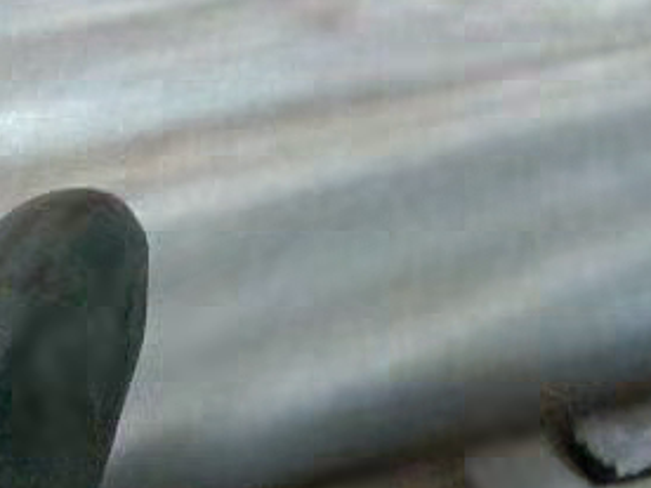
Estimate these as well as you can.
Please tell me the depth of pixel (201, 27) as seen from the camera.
23.2cm
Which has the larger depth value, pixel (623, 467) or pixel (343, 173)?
pixel (623, 467)
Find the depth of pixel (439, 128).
20.5cm
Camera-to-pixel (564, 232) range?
18.3cm
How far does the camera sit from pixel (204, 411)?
16.0cm
